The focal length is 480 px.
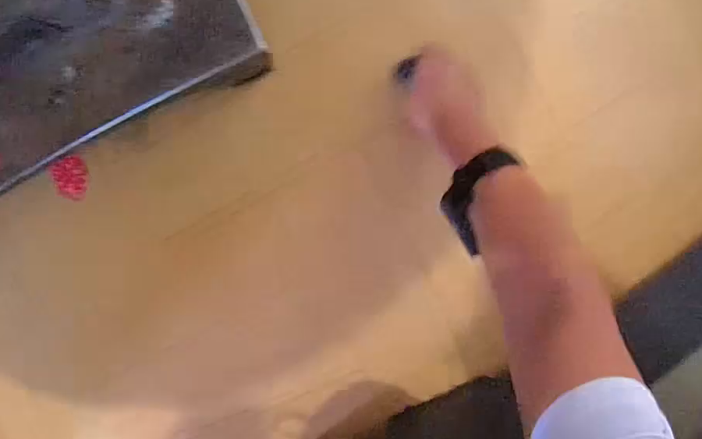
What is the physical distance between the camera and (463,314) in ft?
1.842

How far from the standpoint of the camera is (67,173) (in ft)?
1.732

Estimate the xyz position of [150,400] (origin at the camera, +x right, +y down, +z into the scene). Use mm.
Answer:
(-262, 246, 570)

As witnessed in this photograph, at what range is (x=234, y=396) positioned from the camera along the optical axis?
57.1 cm

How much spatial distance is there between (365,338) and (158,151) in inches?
13.29

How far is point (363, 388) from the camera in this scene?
57.3cm

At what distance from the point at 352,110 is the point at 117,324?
39.8cm

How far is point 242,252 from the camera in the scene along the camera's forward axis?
21.68 inches

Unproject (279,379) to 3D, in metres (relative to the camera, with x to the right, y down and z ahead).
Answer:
(-0.085, 0.199, 0.566)

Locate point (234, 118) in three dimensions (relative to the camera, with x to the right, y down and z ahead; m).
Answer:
(-0.135, -0.120, 0.547)

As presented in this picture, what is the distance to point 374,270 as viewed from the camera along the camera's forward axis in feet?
1.829

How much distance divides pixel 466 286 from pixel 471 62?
0.262 metres

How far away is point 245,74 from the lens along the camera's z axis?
1.754 ft

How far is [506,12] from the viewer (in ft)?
1.706

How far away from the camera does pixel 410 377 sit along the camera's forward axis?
22.46 inches
